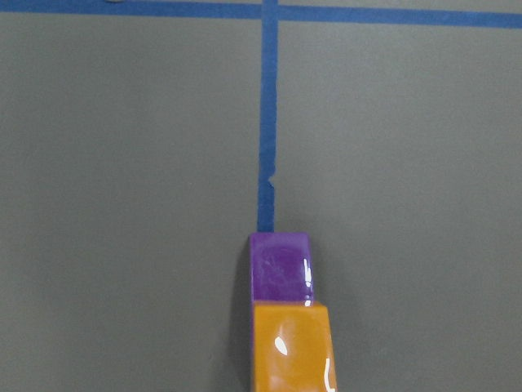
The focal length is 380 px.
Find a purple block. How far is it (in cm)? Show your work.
Position in the image: (280, 255)
Endpoints: (250, 267), (311, 267)
Size in the image = 311 - 250 = 61 px
True size: about 3.1 cm
Depth = focal length * true size / size in the image = 380 * 3.1 / 61 = 19.3 cm
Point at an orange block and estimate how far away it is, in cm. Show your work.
Position in the image: (292, 336)
Endpoints: (254, 346), (331, 346)
Size in the image = 331 - 254 = 77 px
True size: about 3.2 cm
Depth = focal length * true size / size in the image = 380 * 3.2 / 77 = 15.8 cm
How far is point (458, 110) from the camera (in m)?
0.228
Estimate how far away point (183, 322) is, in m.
0.209
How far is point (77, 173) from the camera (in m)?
0.217
